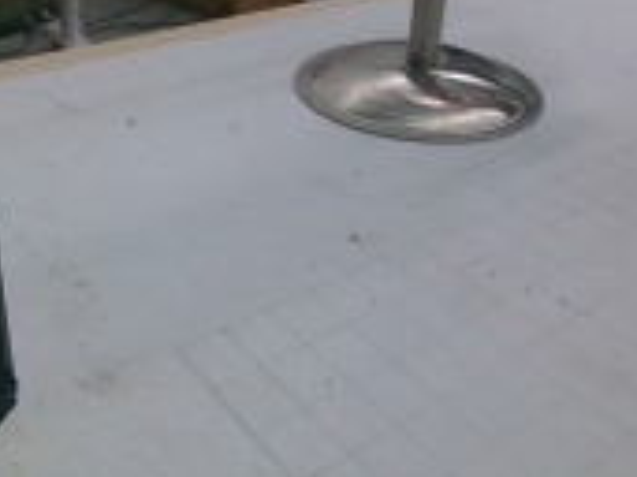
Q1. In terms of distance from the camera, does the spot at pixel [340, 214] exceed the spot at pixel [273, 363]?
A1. Yes.

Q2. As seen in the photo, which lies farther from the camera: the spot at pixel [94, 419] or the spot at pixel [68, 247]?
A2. The spot at pixel [68, 247].

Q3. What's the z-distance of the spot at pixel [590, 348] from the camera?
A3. Around 30cm.

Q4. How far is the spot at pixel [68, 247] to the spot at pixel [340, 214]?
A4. Around 12cm.

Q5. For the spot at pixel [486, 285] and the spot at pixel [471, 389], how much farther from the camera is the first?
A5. Around 5cm.

